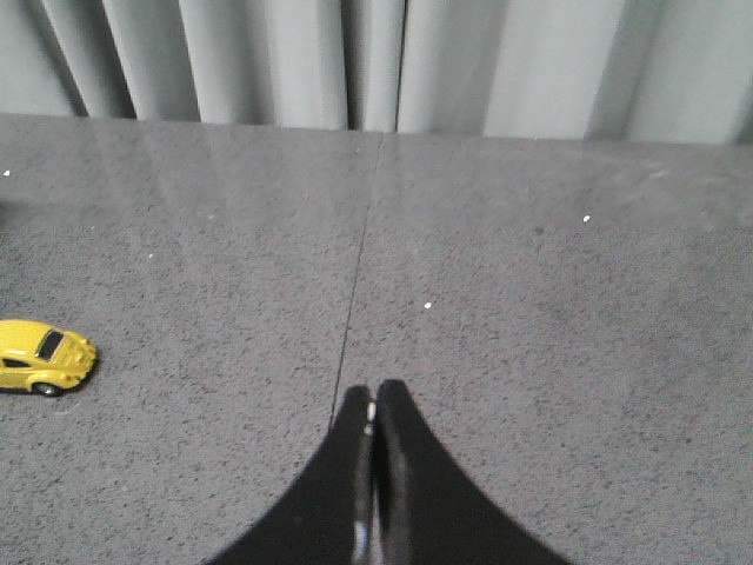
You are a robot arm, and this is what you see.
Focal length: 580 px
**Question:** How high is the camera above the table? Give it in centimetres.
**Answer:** ~33.9 cm

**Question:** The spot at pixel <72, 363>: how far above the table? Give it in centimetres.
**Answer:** ~1.7 cm

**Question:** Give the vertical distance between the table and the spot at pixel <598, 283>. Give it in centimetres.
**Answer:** ~0.0 cm

